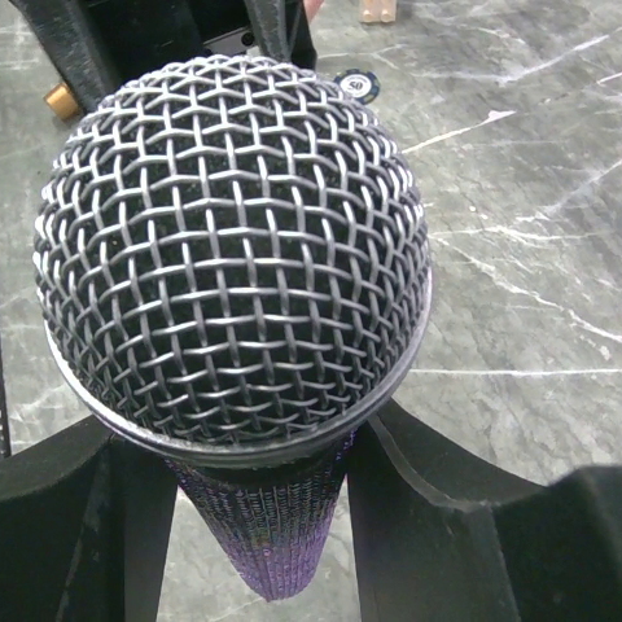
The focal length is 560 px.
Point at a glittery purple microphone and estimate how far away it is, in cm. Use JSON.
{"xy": [233, 249], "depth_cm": 6.5}
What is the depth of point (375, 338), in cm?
7.3
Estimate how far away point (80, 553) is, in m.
0.071
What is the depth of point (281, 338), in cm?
6.7
